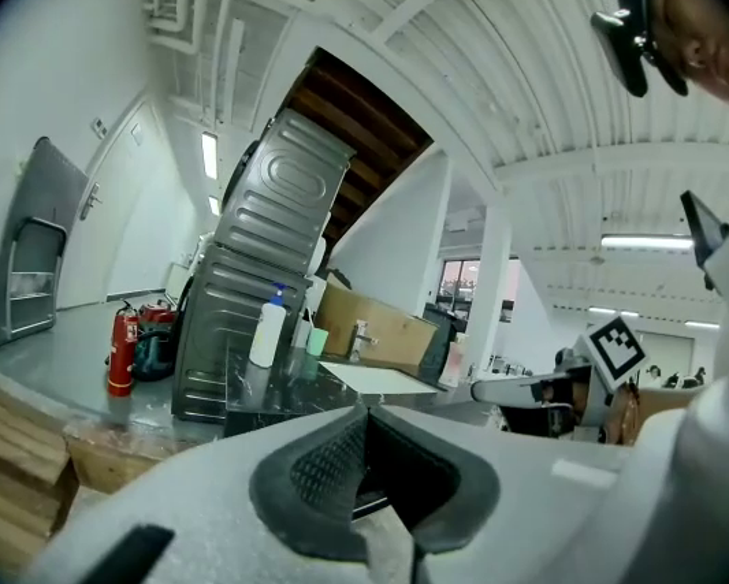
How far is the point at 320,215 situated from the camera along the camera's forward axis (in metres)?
1.06

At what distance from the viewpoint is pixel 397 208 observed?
2068mm

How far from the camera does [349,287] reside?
1.91m

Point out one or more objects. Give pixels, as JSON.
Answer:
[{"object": "red extinguisher", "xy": [122, 350]}]

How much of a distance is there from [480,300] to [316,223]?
173.2 centimetres

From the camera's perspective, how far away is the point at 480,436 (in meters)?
0.06

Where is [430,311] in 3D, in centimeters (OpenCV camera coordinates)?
(55.3, 15.8, 168.3)

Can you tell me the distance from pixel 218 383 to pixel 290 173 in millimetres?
1089

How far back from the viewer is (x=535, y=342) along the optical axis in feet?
15.78

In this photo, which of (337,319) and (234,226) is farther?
(337,319)

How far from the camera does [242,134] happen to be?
1.91 metres

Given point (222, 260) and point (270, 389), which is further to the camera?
point (222, 260)

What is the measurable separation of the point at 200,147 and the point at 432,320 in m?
3.92

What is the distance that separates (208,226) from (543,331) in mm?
8816

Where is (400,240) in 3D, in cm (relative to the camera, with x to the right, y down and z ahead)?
(32.6, -48.2, 186.7)

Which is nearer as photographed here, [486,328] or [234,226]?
[234,226]

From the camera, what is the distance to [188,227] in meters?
3.29

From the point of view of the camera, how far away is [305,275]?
105.8cm
